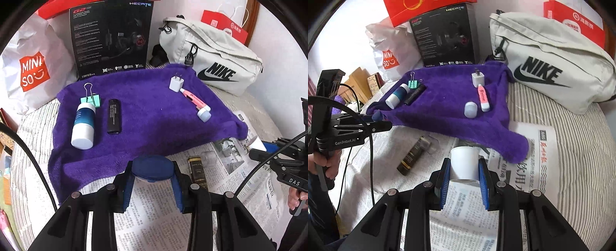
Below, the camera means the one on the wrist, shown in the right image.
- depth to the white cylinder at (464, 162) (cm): 10.1
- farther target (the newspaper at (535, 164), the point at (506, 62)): point at (506, 62)
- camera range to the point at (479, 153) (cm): 18.0
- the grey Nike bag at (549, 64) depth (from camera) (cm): 16.6
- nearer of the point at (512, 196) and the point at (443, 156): point at (512, 196)
